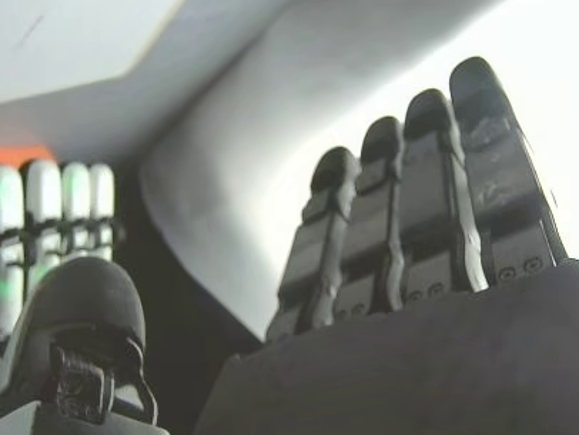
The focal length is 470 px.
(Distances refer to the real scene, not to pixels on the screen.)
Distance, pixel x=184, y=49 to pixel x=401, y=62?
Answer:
It comes to 16.8 centimeters.
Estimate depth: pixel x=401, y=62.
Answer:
Around 38.2 centimeters.
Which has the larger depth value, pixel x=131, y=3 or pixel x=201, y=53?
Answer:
Pixel x=201, y=53, by depth.
